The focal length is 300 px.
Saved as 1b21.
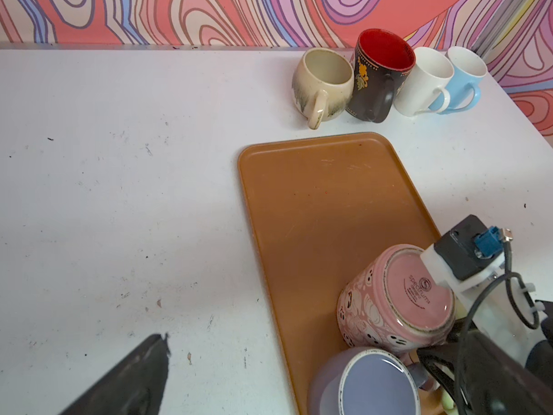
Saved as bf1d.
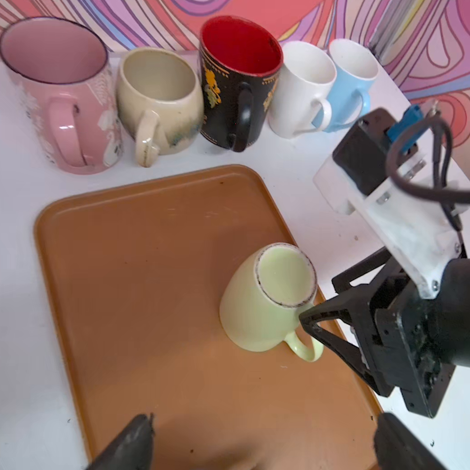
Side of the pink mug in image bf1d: left.
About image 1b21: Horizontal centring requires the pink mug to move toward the left.
